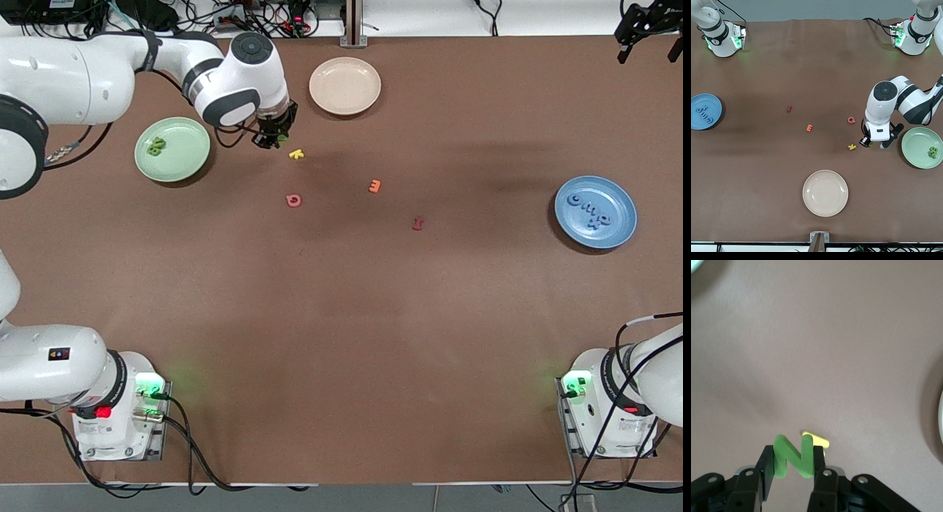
Which one's further back, point (733, 411) or point (918, 359)?
A: point (733, 411)
B: point (918, 359)
Answer: B
Which one's further back, point (824, 497) or point (791, 289)?
A: point (824, 497)
B: point (791, 289)
Answer: B
Not the pixel distance, the real one: how far is the yellow letter seen at (817, 441) from point (733, 411)?
A: 10.4 cm
B: 17.6 cm
C: 51.0 cm
D: 30.0 cm
Answer: A
How far is the yellow letter seen at (817, 441) from where the picture was taken?
A: 45.4 cm
B: 23.8 cm
Answer: B
Guess how far point (884, 385) is from the lens.
A: 36.6 cm
B: 25.9 cm
Answer: B
From the camera, how far is point (833, 459)?
A: 25.0 cm
B: 47.2 cm
C: 13.3 cm
D: 7.1 cm
Answer: A
How far apart, point to point, are point (884, 385) and point (833, 459)?
A: 7.1 cm
B: 11.2 cm
Answer: B
